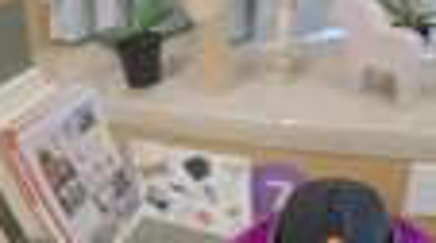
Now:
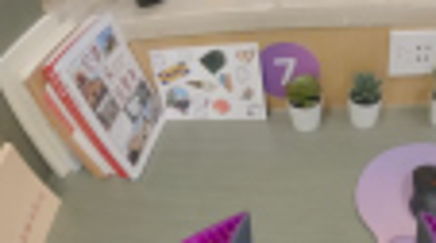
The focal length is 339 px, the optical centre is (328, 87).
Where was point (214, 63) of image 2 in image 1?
[198, 170]
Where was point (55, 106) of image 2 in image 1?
[21, 173]
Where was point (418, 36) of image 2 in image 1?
out of view
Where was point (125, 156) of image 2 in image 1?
out of view
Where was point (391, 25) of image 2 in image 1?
[414, 158]
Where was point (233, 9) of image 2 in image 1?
[223, 114]
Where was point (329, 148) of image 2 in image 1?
out of view
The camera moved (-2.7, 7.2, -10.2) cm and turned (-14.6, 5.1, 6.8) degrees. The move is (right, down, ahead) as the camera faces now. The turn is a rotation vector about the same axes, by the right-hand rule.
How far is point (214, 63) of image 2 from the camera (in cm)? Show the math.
Match in image 1: (198, 170)
Lens distortion: too large to triangulate
Depth by eye ≈ 57.3 cm
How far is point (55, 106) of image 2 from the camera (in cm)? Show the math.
Match in image 1: (21, 173)
Lens distortion: too large to triangulate
Depth by eye ≈ 40.5 cm
